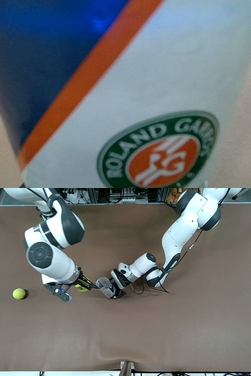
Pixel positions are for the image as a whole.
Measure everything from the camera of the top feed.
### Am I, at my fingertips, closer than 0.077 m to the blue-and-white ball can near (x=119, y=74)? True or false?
False

